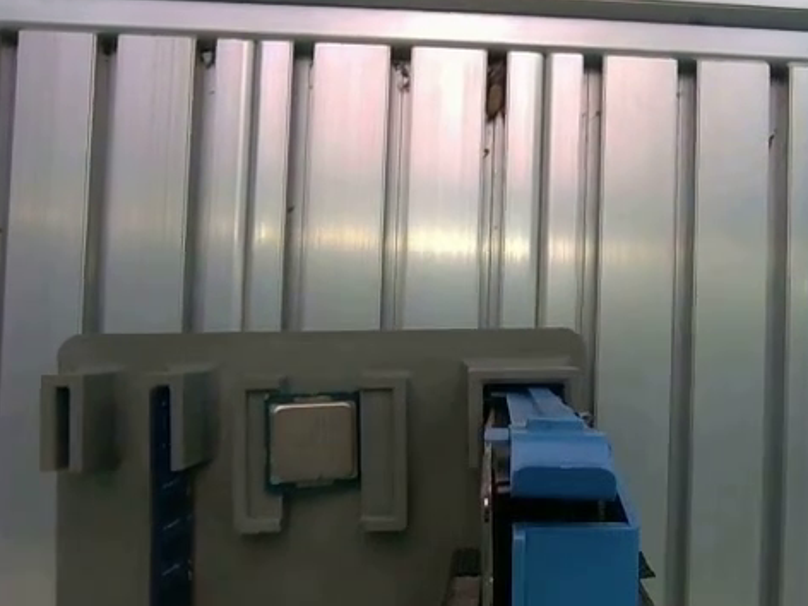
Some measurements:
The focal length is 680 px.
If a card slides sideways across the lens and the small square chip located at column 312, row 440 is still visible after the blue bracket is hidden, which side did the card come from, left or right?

right

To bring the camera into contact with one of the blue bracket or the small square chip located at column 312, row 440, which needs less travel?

the blue bracket

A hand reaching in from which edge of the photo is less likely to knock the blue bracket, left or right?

left

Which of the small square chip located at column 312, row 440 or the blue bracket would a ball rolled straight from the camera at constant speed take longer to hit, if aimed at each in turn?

the small square chip

